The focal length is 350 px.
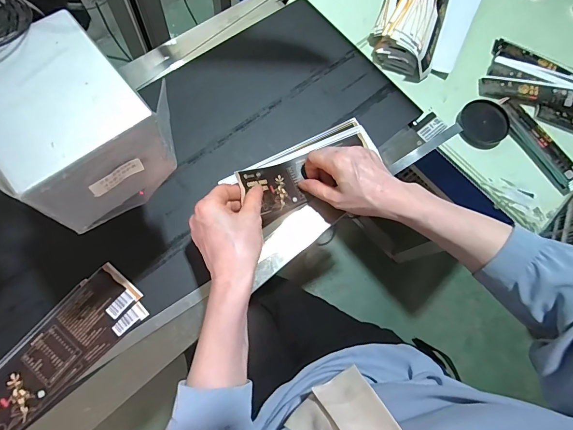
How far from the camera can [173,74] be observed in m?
0.523

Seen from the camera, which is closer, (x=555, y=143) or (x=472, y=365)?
(x=555, y=143)

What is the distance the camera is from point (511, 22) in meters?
0.780

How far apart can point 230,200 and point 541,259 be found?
34.8 centimetres

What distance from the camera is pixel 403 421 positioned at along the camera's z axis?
0.325 metres

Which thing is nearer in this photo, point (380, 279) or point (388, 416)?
point (388, 416)

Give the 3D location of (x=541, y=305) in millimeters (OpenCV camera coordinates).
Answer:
(276, 96, 399)

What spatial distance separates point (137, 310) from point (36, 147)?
0.275 m

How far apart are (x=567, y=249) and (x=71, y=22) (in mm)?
522

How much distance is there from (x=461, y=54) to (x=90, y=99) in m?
0.713

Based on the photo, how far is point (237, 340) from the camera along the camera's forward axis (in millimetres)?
347

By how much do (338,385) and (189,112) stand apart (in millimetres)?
417

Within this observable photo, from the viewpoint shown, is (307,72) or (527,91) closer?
(307,72)

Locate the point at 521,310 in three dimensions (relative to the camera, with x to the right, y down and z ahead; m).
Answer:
(0.267, 0.107, 0.418)

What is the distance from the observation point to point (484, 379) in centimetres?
110.6

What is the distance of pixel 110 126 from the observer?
0.221 meters

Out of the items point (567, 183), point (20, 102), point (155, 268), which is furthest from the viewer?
point (567, 183)

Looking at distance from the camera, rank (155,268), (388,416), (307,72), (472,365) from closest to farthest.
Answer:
(388,416) < (155,268) < (307,72) < (472,365)

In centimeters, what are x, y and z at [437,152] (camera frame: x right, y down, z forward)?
(28.5, -12.1, 66.3)

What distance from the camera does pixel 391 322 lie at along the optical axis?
1.147 metres

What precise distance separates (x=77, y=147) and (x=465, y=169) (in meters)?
0.631

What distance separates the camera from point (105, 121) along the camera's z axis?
221mm

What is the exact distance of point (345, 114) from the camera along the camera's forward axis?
1.775ft
